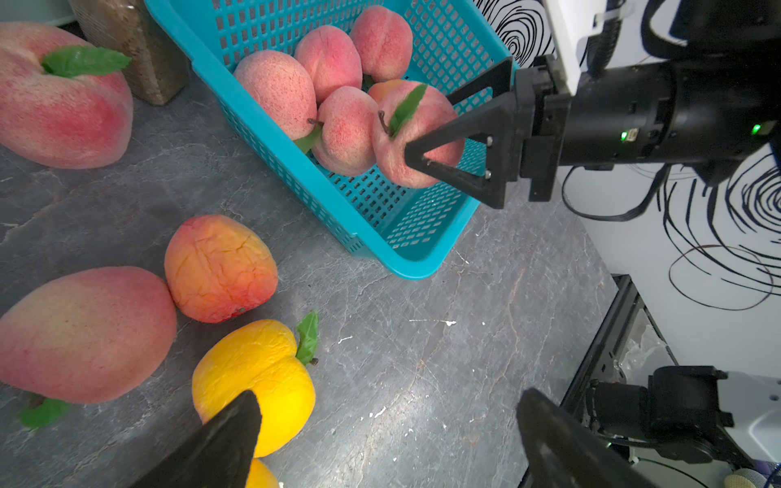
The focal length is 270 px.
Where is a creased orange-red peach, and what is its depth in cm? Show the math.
Pixel: (221, 266)
Edges: (195, 217), (239, 314)
Apparent size = √((239 − 195)² + (314 − 217)²) = 107 px
Actual size ≈ 7.0 cm
Depth = focal length × actual size ÷ apparent size = 270 × 7.0 ÷ 107 = 17.7 cm
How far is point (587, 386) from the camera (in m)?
0.404
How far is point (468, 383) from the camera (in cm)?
32.1
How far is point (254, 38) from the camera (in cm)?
24.6
